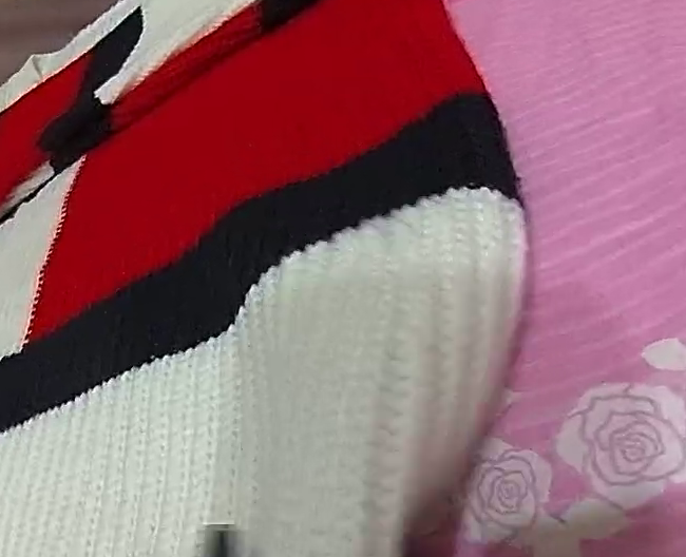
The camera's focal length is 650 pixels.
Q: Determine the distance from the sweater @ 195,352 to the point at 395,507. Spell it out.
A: Eight centimetres
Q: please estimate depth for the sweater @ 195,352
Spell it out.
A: Sixteen centimetres
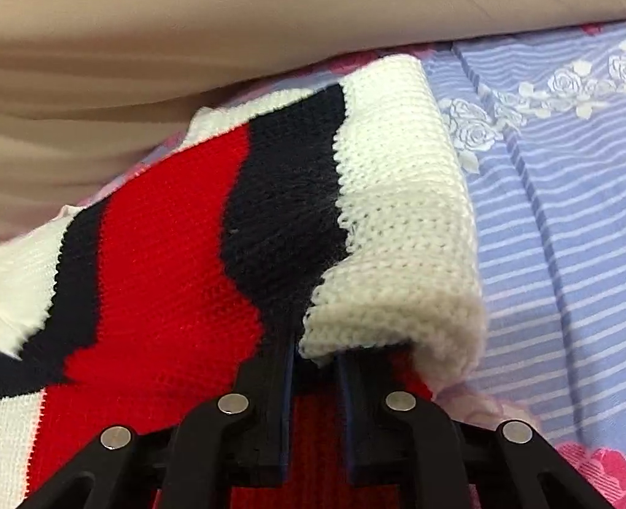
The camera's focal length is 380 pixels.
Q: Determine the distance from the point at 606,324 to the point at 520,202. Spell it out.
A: Six centimetres
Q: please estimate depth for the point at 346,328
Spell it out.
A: Ten centimetres
